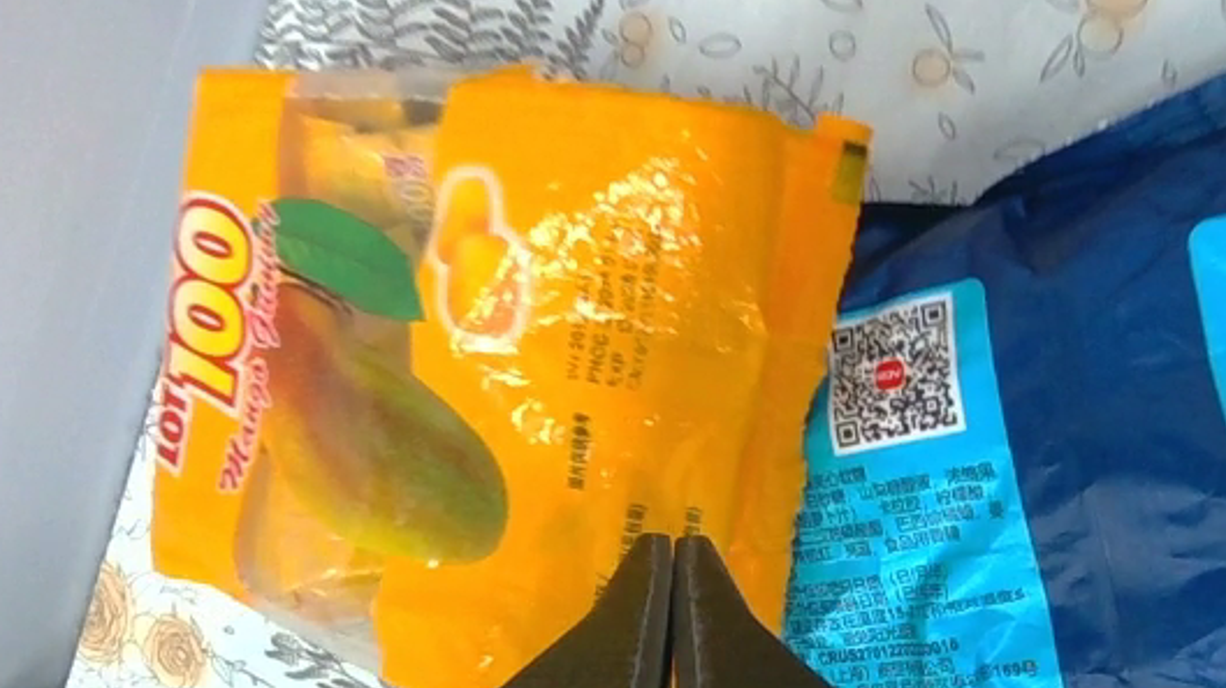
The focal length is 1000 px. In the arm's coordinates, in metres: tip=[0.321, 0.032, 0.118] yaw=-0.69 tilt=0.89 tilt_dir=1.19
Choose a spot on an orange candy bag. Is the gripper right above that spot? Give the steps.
Orange candy bag: pixel (494, 355)
Spot straight below the gripper: (780, 501)
Offset right in the picture ≈ -0.051 m
Offset up in the picture ≈ 0.029 m
Picture right, in the arm's axes = (cos(yaw), sin(yaw)) = (cos(-0.69), sin(-0.69)) = (0.771, -0.637)
Picture up, in the arm's axes = (-sin(yaw), cos(yaw)) = (0.637, 0.771)
Move = offset right · picture right + offset up · picture up = -0.051 · (0.771, -0.637) + 0.029 · (0.637, 0.771) = (-0.021, 0.055) m
New position = tip + move = (0.321, 0.032) + (-0.021, 0.055) = (0.300, 0.087) m
Distance to move = √((-0.021)² + 0.055²) = 0.059 m
Lined up (within 0.02 m)? 0.059 ≥ 0.02, so no
